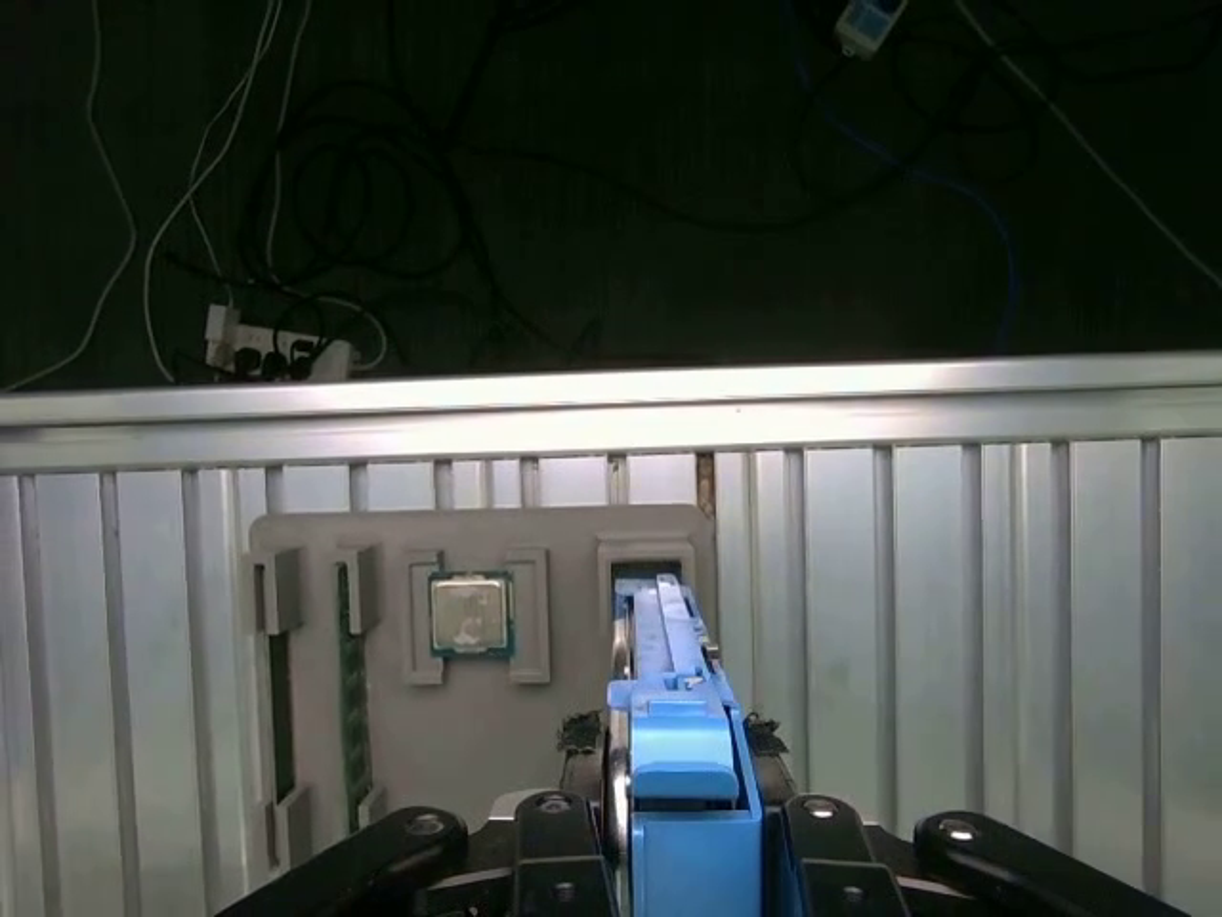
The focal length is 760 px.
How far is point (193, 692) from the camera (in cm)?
35.1
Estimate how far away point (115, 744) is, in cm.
35.4
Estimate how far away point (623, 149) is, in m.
1.148
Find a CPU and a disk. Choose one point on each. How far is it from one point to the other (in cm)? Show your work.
CPU: at (468, 616), depth ≈ 32.6 cm
Disk: at (678, 734), depth ≈ 12.5 cm
Difference across the image ≈ 7.5 cm
Depth difference = 32.6 − 12.5 = 20.1 cm
Distance = √(difference across the image² + depth difference²) = √(7.5² + 20.1²) = 21.5 cm
